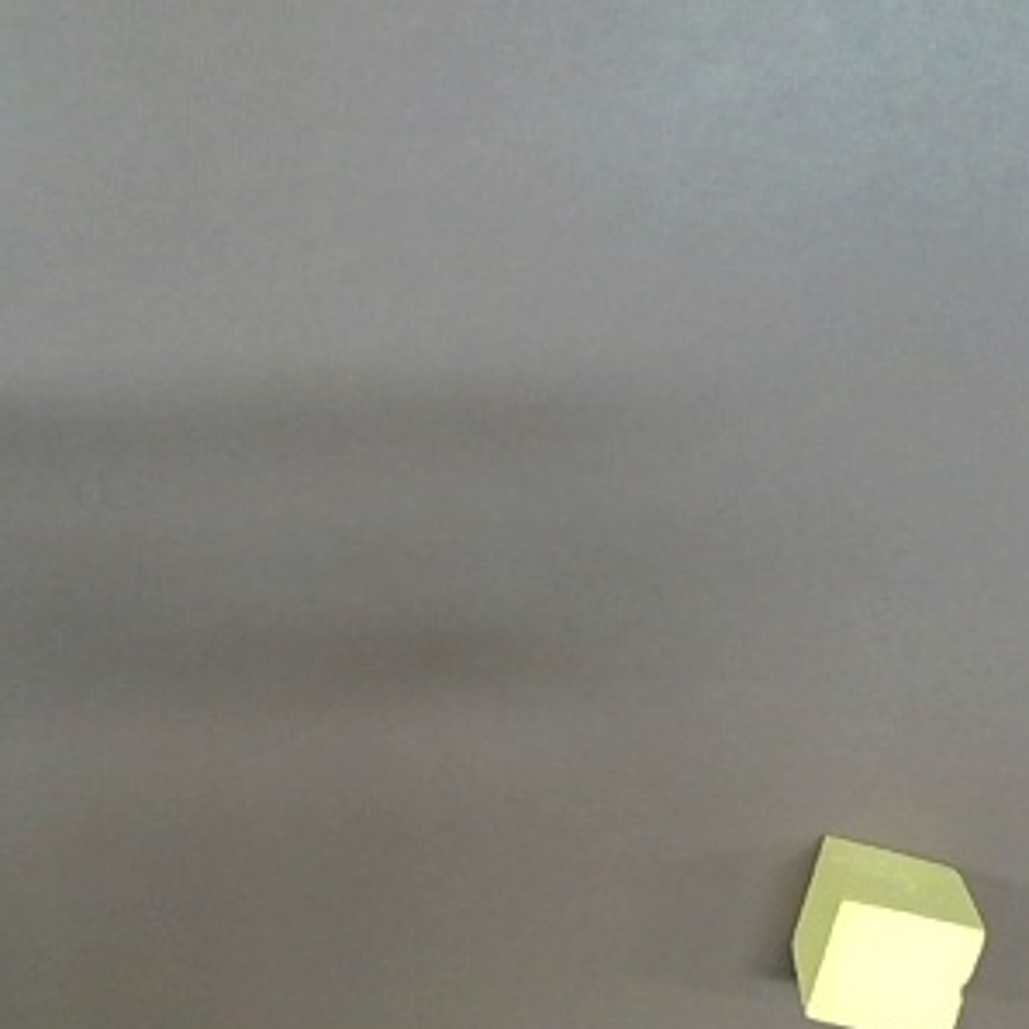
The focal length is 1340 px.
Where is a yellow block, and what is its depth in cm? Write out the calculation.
Location: (885, 944)
Edges: (798, 919), (971, 969)
Size in pixels = √((971 - 798)² + (969 - 919)²) = 180 px
Real size ≈ 7.6 cm
Depth = focal length × real size / size in pixels = 1340 × 7.6 / 180 = 56.6 cm
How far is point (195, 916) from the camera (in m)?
0.652
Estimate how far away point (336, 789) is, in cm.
62.5
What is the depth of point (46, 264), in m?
0.569
